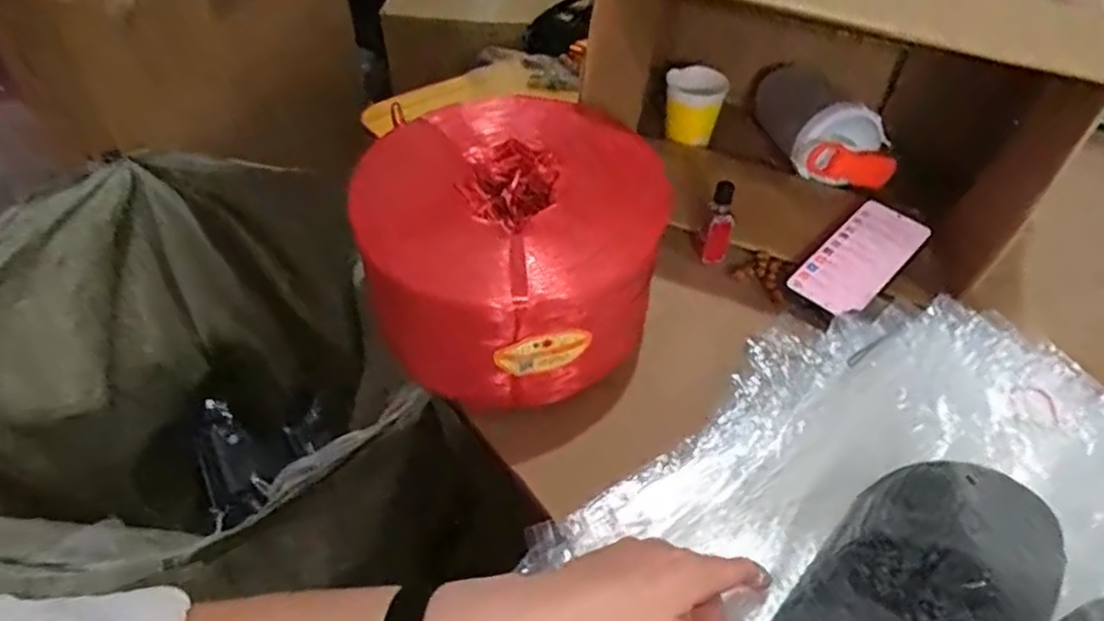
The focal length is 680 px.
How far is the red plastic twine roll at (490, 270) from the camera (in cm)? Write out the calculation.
Opposite edges: (346, 210), (672, 210)
Actual span parallel to the image plane ≈ 28.6 cm
Apparent span = 672 − 346 = 326 px
Distance from the camera = focal length × actual span ÷ apparent span = 680 × 28.6 ÷ 326 = 59.7 cm
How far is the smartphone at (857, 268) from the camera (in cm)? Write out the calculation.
Opposite edges: (902, 213), (813, 305)
Actual span parallel to the image plane ≈ 12.7 cm
Apparent span = √((902 − 813)² + (305 − 213)²) = 128 px
Distance from the camera = focal length × actual span ÷ apparent span = 680 × 12.7 ÷ 128 = 67.5 cm
